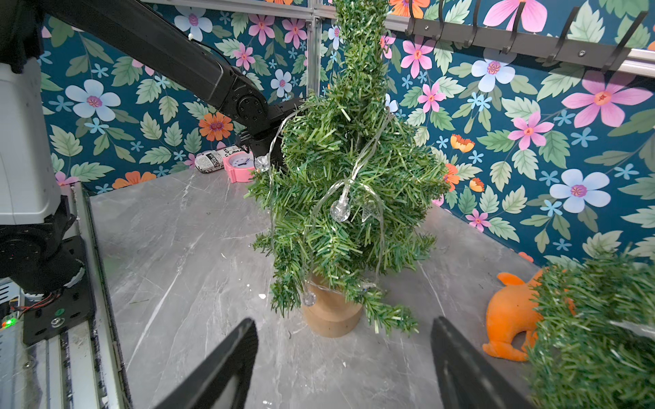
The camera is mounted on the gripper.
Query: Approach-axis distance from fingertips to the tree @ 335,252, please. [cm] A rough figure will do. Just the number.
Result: 10
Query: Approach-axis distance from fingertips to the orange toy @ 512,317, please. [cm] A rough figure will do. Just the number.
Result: 20
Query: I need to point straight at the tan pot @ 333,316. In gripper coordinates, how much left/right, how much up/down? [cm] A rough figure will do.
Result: left: 1 and down: 22
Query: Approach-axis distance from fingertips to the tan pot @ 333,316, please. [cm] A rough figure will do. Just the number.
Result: 18
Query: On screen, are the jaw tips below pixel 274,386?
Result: No
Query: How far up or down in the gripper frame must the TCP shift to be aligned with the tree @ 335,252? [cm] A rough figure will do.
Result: down: 4
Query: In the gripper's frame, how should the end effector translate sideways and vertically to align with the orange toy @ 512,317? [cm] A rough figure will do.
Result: right: 29 and down: 25
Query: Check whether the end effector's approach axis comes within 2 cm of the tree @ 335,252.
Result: No
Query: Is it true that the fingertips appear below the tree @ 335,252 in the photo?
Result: Yes
